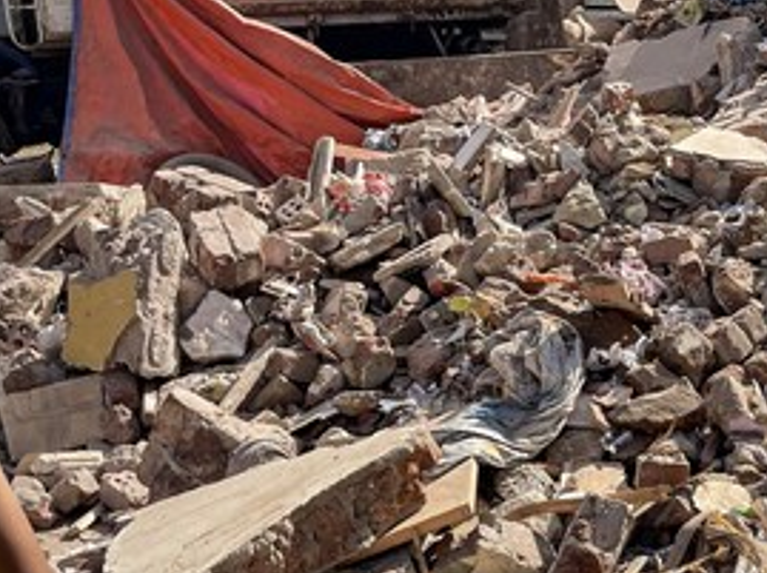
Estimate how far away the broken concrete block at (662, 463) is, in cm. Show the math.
Opposite edges: (634, 464), (691, 464)
True span ≈ 18.2 cm
Span in pixels = 691 - 634 = 57 px
Focal length ≈ 1670 px
Distance = focal length · true span / span in pixels = 1670 · 18.2 / 57 = 533.2 cm
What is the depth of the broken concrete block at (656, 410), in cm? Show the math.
Opposite edges: (613, 425), (701, 395)
True span ≈ 31.6 cm
Span in pixels = √((701 - 613)² + (425 - 395)²) = 93 px
Distance = focal length · true span / span in pixels = 1670 · 31.6 / 93 = 567.4 cm
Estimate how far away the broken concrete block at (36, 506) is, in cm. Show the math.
Opposite edges: (20, 474), (50, 528)
True span ≈ 22.4 cm
Span in pixels = √((50 - 20)² + (528 - 474)²) = 62 px
Distance = focal length · true span / span in pixels = 1670 · 22.4 / 62 = 603.4 cm
